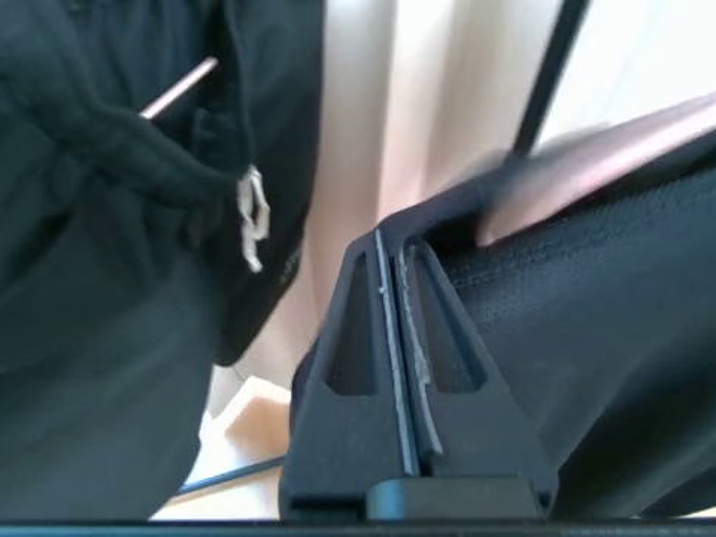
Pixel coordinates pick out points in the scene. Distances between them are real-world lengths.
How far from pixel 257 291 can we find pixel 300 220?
9.5 centimetres

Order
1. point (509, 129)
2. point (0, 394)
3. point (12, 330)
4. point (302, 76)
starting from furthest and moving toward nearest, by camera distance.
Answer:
point (509, 129) → point (302, 76) → point (0, 394) → point (12, 330)

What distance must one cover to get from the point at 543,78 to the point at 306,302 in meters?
0.721

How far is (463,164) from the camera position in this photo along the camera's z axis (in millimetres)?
762

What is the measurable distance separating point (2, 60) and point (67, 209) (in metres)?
0.067

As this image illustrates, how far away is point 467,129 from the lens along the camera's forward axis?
709 millimetres

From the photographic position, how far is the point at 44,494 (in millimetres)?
324

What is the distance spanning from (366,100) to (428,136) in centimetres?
14.8

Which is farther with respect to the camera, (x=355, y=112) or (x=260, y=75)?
(x=355, y=112)

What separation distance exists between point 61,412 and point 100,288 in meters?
0.123

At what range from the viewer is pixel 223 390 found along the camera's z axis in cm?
111.3

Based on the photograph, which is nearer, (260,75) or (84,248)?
(84,248)

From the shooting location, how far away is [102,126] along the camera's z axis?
0.744 feet

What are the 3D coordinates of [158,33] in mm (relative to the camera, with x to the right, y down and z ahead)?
(-131, -155, 315)

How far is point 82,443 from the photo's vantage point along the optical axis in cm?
34.0

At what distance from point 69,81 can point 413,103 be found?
48.4 cm

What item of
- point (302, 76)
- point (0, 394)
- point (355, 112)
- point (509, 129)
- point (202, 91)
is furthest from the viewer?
point (509, 129)

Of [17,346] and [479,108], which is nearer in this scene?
[17,346]

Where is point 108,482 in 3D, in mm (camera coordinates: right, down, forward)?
(-201, 173, 384)

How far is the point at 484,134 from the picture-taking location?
0.736 meters

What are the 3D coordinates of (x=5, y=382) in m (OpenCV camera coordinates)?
(-0.195, 0.063, 0.262)

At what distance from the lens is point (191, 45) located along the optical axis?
336mm

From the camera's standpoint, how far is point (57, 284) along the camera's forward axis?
0.223 m
